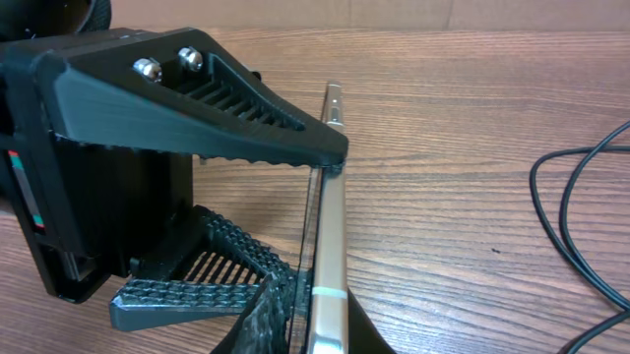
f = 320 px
Tell me how far into the scene point column 146, row 145 sits, measured from the camera. Use mm. Answer in a sentence.
The range from the camera to point column 146, row 145 is 85 mm.
How far into the scene is point column 353, row 79, counting from the camera in mm? Answer in a sentence.
From where the picture was taken, point column 353, row 79 is about 430 mm away.
Which object has the greater depth, point column 560, row 22 or point column 68, row 101? Answer in a sentence.
Between point column 560, row 22 and point column 68, row 101, the greater distance from the camera belongs to point column 560, row 22.
I'd like the distance from the camera to point column 95, row 150. Use mm. Answer in a sentence.
From the viewpoint of this photo, point column 95, row 150 is 100 mm away.
the depth at point column 304, row 117 in mm? Answer in a sentence.
Point column 304, row 117 sits 108 mm from the camera.
Estimate how far point column 95, row 150 lies from point column 190, row 259 in the physical scene. Use mm. Answer in a sentence.
The actual distance between point column 190, row 259 and point column 95, row 150 is close to 70 mm.
Report the depth value at point column 190, row 259. Use mm. Answer in a sentence.
In this image, the depth of point column 190, row 259 is roughly 151 mm.
